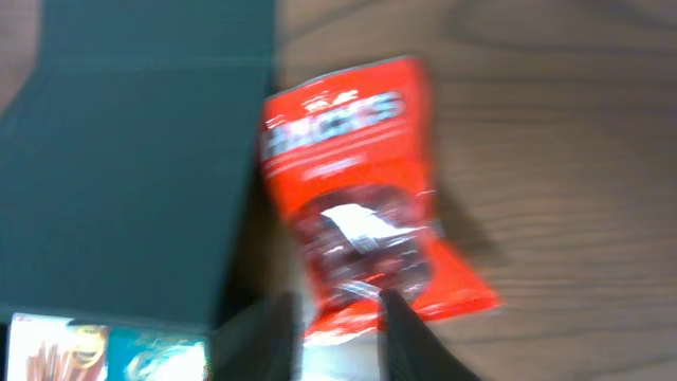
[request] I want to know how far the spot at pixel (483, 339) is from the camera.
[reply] 8.5 inches
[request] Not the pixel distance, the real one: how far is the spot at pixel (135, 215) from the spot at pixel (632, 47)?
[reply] 12.6 inches
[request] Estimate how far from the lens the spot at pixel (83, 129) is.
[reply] 9.3 inches
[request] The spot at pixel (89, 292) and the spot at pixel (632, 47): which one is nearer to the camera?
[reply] the spot at pixel (89, 292)
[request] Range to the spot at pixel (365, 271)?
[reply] 7.6 inches
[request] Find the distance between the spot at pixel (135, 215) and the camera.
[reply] 7.8 inches
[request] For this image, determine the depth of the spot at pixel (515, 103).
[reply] 8.7 inches
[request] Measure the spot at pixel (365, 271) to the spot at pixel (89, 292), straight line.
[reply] 5.8 inches
